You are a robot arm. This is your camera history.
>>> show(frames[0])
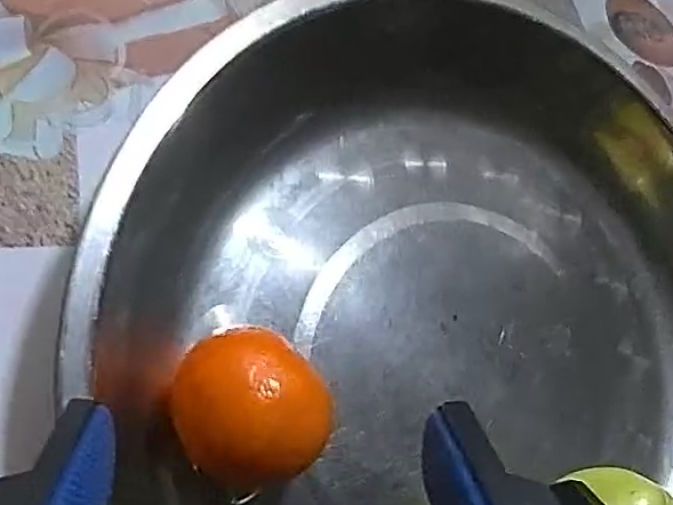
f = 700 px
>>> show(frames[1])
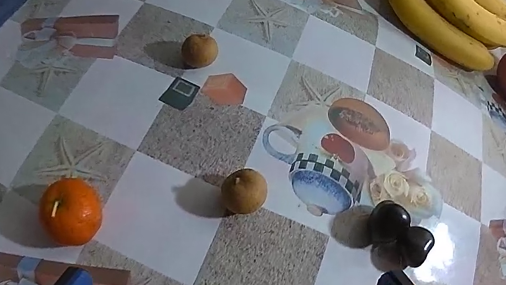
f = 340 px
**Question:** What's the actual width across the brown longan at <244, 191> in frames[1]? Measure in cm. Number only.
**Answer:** 2.7

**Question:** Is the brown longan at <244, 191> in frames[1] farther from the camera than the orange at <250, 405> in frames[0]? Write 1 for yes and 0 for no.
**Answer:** 1

